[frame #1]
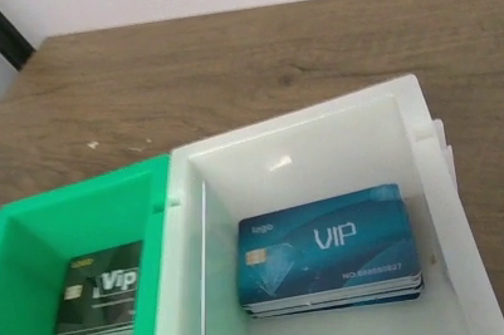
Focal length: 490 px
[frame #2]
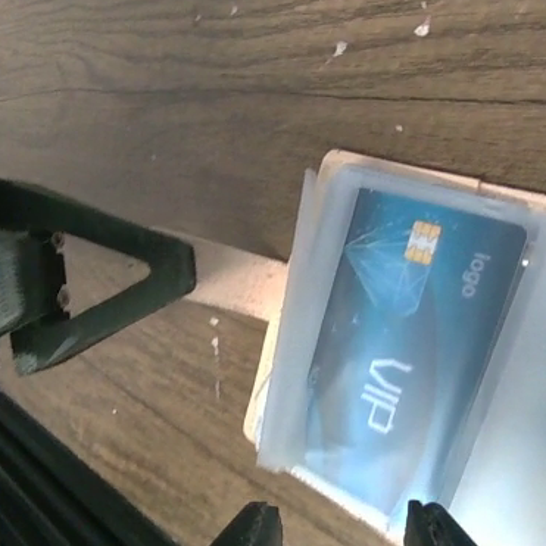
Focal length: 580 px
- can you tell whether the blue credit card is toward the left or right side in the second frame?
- Right
